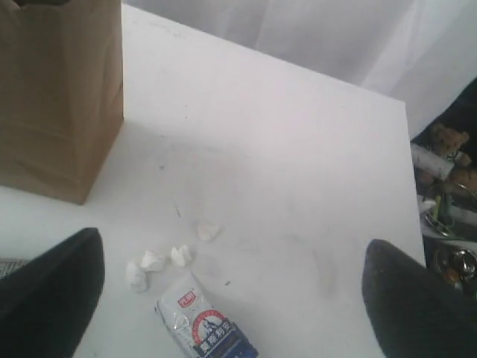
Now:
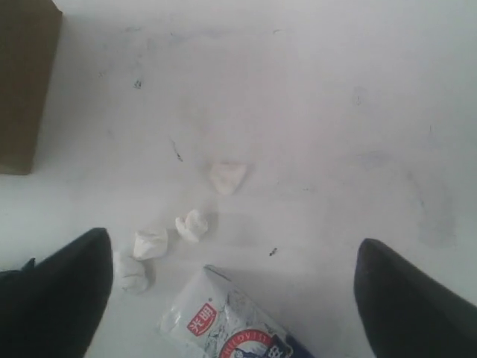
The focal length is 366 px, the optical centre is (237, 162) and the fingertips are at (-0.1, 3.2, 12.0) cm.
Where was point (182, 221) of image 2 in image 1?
[176, 250]
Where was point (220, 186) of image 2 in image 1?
[202, 235]
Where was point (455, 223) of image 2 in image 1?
[337, 285]
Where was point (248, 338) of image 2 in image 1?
[212, 314]
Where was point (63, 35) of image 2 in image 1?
[122, 131]
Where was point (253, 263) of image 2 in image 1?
[214, 287]
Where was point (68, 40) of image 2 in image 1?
[124, 134]
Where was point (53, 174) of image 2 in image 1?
[97, 208]
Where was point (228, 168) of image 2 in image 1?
[209, 224]
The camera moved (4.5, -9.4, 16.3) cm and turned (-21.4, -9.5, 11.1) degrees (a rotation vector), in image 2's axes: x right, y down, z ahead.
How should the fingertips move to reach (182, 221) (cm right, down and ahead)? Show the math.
Match in image 1: (176, 250)
Lens distortion: small
Without the rotation = (176, 250) rotated by (21.4, 9.5, -11.1) degrees = (243, 116)
Parallax in y = 116 - 221 = -105 px
Pixels from centre = 116 - 162 = -46 px
Depth = (focal length * move down - pixels from centre * move ahead) / parallax = (366 * (-9.4) - (-46) * 16.3) / (-105) = (-3440.4 - (-749.8)) / (-105) = -2690.6 / (-105) = 25.6 cm
Right of the camera = (x - centre x) * depth / focal length = (182 - 237) * 25.6 / 366 = -3.8 cm
Down from the camera = (y - centre y) * depth / focal length = (221 - 162) * 25.6 / 366 = 4.1 cm
From the fingertips = (right, down, depth) - fingertips = (-3.8, 4.1, 25.6) - (-0.1, 3.2, 12.0) = (-3.7, 0.9, 13.6) cm
Between the fingers? no
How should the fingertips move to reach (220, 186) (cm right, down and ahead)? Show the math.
Match in image 1: (202, 235)
Lens distortion: small
Without the rotation = (202, 235) rotated by (21.4, 9.5, -11.1) degrees = (264, 97)
Parallax in y = 97 - 186 = -89 px
Pixels from centre = 97 - 162 = -65 px
Depth = (focal length * move down - pixels from centre * move ahead) / parallax = (366 * (-9.4) - (-65) * 16.3) / (-89) = (-3440.4 - (-1059.5)) / (-89) = -2380.9 / (-89) = 26.8 cm
Right of the camera = (x - centre x) * depth / focal length = (220 - 237) * 26.8 / 366 = -1.2 cm
Down from the camera = (y - centre y) * depth / focal length = (186 - 162) * 26.8 / 366 = 1.8 cm
From the fingertips = (right, down, depth) - fingertips = (-1.2, 1.8, 26.8) - (-0.1, 3.2, 12.0) = (-1.1, -1.4, 14.8) cm
Between the fingers? no
